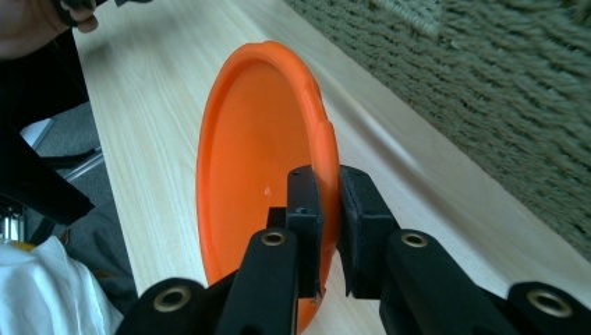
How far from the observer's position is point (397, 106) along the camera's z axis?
0.776 ft

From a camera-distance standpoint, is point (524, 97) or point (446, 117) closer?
point (524, 97)

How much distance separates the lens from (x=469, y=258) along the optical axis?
0.581 ft

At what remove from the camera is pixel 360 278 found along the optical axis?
0.250 ft

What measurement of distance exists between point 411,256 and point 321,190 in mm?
36

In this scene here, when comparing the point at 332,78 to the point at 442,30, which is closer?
the point at 442,30

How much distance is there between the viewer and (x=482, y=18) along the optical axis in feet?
0.442

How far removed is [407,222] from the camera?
0.642ft

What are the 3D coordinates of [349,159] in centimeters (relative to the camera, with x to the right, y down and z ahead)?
(4.1, -0.6, 22.8)

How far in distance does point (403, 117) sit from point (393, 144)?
0.080 ft

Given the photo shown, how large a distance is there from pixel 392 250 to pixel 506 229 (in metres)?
0.153

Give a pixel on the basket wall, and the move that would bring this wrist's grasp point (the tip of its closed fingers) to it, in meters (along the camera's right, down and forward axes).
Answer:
(488, 90), offset (0.091, -0.046, 0.043)

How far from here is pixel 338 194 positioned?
0.306ft

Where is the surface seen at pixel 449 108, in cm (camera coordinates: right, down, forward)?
(9.8, -3.7, 19.1)

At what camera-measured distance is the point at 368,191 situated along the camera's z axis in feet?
0.280

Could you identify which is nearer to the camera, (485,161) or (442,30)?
(442,30)

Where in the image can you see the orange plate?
(251, 161)

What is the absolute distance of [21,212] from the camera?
4.434 ft

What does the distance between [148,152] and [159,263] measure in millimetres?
111
